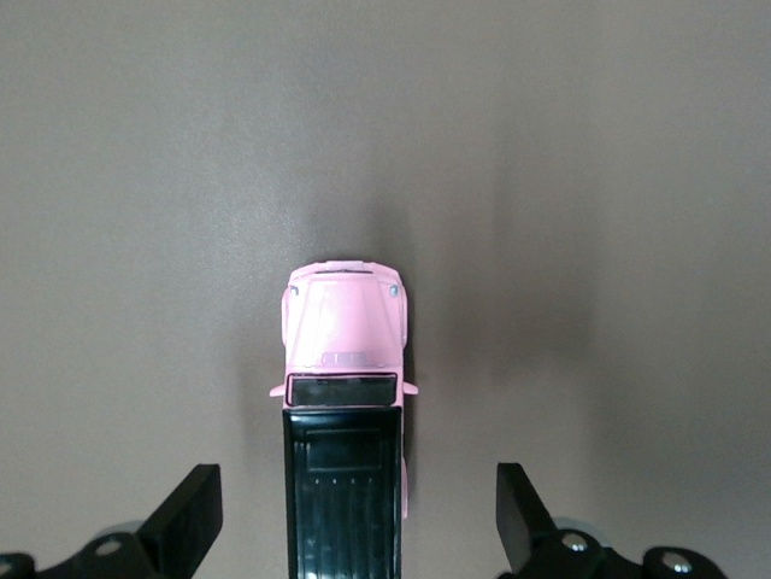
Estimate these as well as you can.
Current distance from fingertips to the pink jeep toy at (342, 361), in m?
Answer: 0.040 m
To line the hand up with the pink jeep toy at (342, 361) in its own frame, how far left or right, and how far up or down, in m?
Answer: left: 0.007 m, up: 0.036 m
